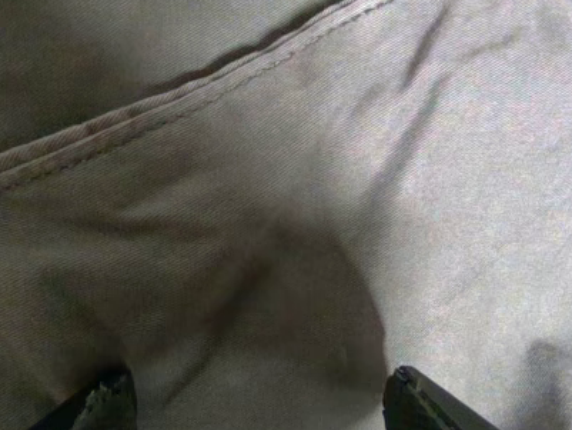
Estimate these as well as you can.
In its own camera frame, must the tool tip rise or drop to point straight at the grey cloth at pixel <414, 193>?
up
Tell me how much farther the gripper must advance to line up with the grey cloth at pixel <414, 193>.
around 48 millimetres
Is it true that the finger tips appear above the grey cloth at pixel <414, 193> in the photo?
no
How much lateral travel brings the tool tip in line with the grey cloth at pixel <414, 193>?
43 millimetres right
